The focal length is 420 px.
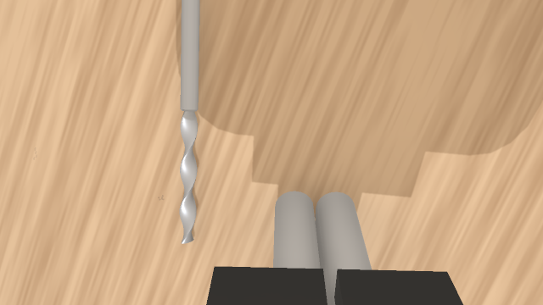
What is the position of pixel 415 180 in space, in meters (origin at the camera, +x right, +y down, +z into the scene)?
(0.040, 0.008, 0.119)

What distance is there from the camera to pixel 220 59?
0.118 metres

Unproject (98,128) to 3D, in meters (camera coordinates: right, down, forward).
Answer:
(-0.050, -0.007, 0.124)

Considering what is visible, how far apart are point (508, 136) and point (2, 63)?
14.5 centimetres

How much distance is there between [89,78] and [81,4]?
2.0 cm

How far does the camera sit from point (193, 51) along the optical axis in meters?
0.114

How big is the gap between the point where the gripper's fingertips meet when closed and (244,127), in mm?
33

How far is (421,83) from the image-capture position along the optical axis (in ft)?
0.376

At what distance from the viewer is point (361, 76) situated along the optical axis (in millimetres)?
116

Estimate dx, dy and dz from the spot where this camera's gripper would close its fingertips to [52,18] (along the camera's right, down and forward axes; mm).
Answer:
(-74, -58, 1)

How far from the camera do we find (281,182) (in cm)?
12.2

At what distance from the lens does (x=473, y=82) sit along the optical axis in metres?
0.114

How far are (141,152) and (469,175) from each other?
93 mm

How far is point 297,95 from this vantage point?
0.118 m

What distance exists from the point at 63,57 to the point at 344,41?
8.0 cm

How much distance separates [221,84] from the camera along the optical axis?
0.391ft

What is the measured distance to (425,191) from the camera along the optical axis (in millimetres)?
119

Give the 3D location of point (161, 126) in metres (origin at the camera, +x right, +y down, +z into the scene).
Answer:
(-0.032, -0.007, 0.122)

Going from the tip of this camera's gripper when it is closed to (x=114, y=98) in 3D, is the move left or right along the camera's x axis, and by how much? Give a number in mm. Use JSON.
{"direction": "left", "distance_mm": 57}

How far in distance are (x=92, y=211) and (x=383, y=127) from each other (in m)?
0.089
